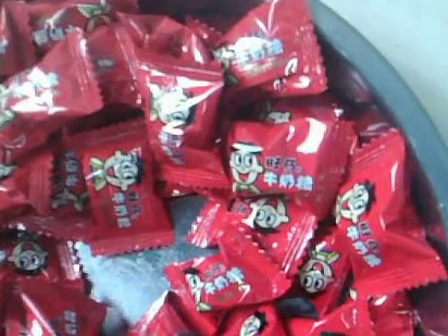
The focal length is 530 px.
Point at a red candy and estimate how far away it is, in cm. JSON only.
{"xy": [34, 103], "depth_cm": 15.8}
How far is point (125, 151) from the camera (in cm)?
17.1
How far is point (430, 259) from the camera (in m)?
0.141
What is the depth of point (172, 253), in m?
0.186
